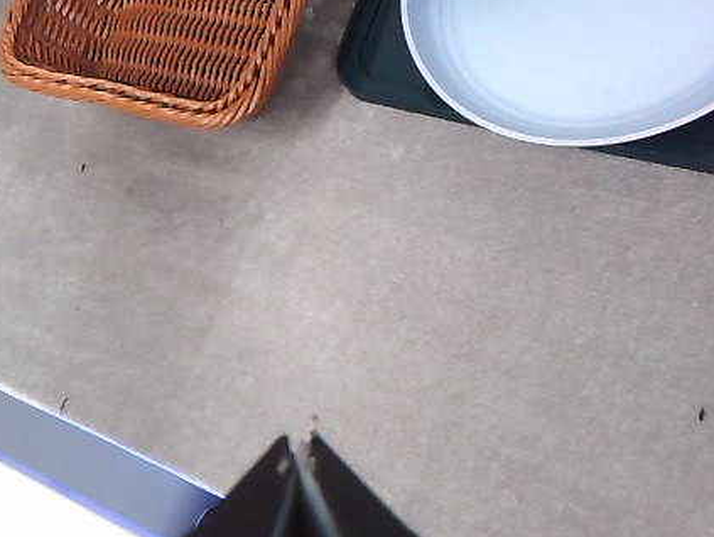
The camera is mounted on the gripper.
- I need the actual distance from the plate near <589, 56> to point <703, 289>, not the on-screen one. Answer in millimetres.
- 134mm
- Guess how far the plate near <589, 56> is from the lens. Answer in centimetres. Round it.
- 41cm
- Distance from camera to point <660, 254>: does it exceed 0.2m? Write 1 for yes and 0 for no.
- 1
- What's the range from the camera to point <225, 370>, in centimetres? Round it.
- 43cm
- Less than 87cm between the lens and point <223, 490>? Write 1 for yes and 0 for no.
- 1
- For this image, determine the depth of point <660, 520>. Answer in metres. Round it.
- 0.35m
